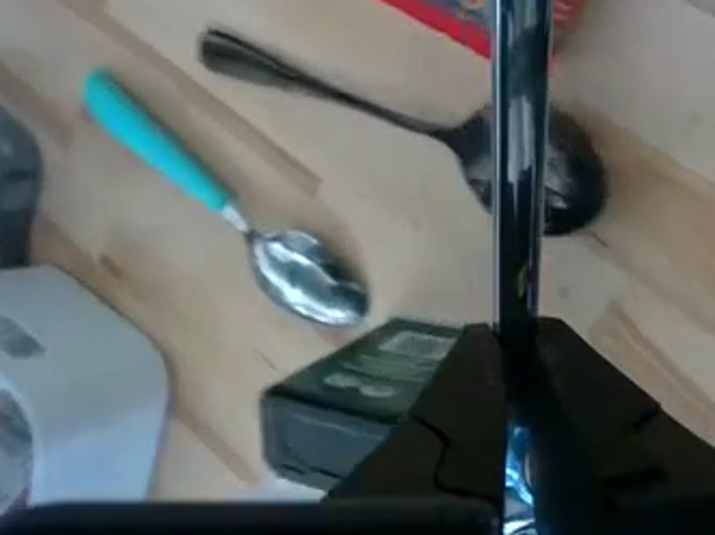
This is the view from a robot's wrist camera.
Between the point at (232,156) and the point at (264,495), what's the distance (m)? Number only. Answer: 0.177
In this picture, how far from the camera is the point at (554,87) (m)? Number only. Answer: 0.237
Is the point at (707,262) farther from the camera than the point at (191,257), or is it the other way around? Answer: point at (191,257)
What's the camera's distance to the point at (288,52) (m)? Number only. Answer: 0.300
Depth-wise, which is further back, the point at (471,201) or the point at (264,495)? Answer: point at (264,495)
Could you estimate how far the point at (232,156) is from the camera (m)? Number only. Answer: 0.334
